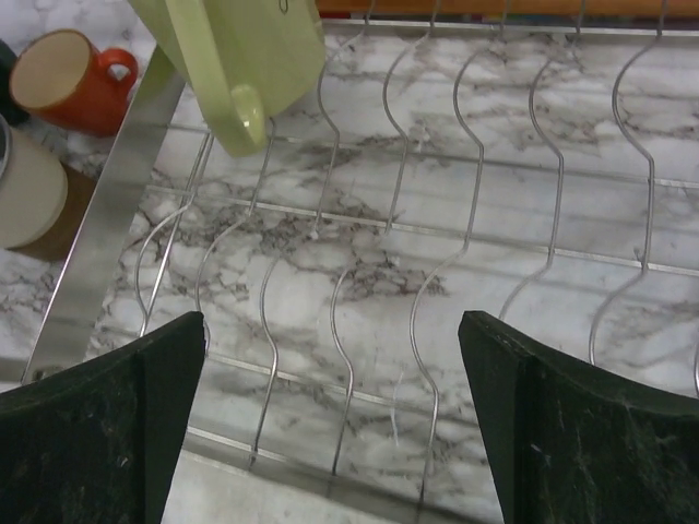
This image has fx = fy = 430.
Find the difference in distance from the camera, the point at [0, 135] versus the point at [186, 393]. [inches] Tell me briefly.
Something like 4.3 in.
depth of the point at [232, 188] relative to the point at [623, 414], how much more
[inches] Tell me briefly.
Looks like 9.1 in.
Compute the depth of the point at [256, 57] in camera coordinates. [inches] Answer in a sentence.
I'd estimate 8.0 in.
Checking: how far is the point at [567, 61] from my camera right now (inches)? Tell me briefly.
Looks like 10.6 in.
